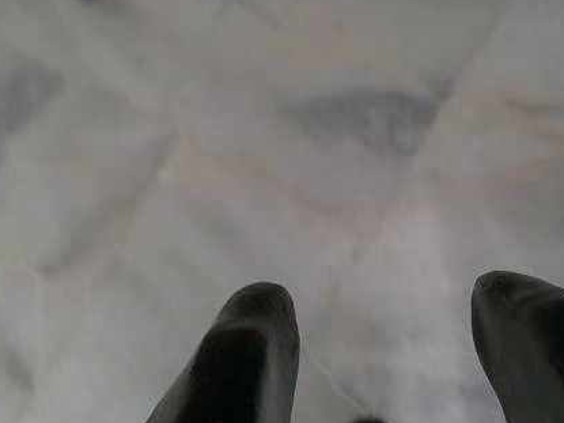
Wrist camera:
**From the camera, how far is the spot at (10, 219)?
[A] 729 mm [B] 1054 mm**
A

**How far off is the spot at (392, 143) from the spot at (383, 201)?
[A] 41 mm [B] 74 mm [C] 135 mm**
B

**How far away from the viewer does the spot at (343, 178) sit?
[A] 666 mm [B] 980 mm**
A

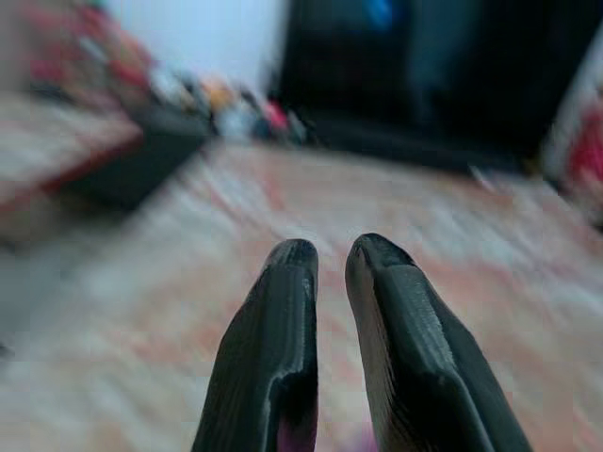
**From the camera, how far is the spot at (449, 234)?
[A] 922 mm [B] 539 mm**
B

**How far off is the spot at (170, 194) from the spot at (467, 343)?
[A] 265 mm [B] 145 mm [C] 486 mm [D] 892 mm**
C

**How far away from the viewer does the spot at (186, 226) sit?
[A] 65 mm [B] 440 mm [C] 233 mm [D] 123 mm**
B

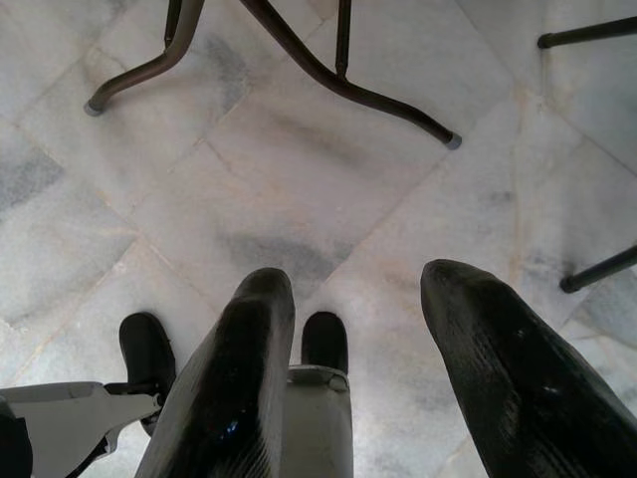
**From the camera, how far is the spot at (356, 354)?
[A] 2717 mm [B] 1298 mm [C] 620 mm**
C

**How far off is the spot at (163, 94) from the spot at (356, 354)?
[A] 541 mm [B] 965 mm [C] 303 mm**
A

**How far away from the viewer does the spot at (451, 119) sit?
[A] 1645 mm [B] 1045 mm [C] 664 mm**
C

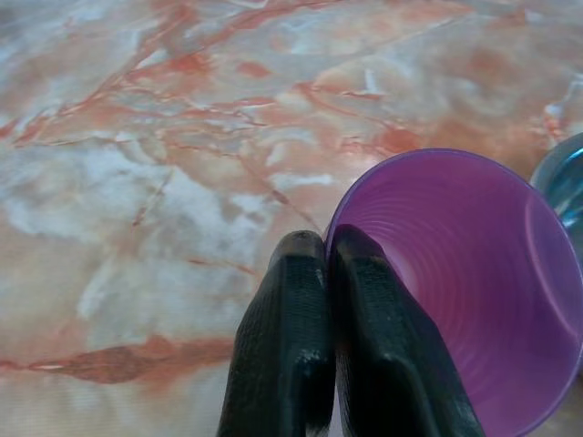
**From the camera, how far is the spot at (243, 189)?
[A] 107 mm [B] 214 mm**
B

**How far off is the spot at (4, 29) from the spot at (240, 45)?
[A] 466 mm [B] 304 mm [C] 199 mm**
C

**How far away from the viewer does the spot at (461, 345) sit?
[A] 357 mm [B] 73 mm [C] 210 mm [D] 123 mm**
D

